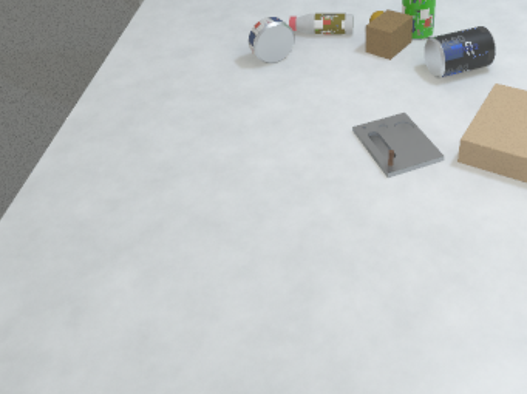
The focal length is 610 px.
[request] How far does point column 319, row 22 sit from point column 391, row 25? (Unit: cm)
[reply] 16.0 centimetres
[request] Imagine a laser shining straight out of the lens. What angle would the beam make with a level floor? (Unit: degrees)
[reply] 43°
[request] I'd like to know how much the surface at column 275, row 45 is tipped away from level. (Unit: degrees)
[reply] 90°
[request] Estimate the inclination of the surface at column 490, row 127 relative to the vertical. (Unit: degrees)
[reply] 90°
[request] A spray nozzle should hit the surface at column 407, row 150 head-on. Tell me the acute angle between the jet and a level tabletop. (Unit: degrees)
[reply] 90°
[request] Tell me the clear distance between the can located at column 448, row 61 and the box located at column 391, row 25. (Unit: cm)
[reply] 6.3 centimetres
